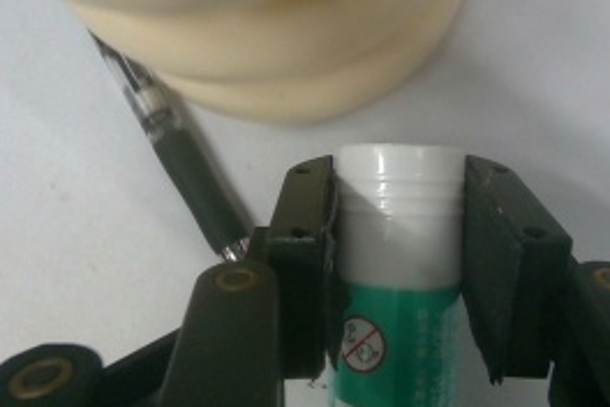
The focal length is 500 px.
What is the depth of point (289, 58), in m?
0.099
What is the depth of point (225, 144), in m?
0.154
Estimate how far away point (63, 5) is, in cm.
17.2
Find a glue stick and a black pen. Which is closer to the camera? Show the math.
Glue stick: at (398, 181), depth ≈ 9.0 cm
Black pen: at (167, 130), depth ≈ 14.8 cm
Depths: 9.0 < 14.8
Closer: glue stick
